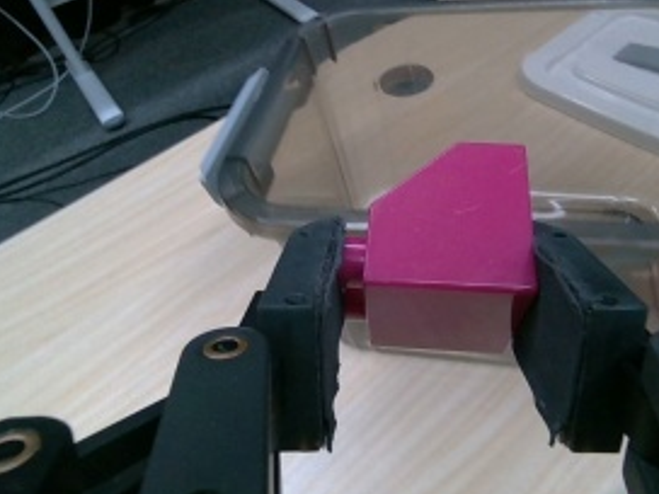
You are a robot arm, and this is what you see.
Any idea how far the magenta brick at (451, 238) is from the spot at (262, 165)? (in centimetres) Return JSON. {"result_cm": 15.6}
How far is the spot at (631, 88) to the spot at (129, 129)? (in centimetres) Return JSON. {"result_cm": 158.6}
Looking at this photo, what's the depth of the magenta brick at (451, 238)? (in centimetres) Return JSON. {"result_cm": 9.1}
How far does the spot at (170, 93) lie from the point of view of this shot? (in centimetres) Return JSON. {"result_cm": 173.1}
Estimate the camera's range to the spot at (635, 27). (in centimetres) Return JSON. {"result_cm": 24.6}
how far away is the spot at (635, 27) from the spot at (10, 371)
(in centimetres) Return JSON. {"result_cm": 40.2}
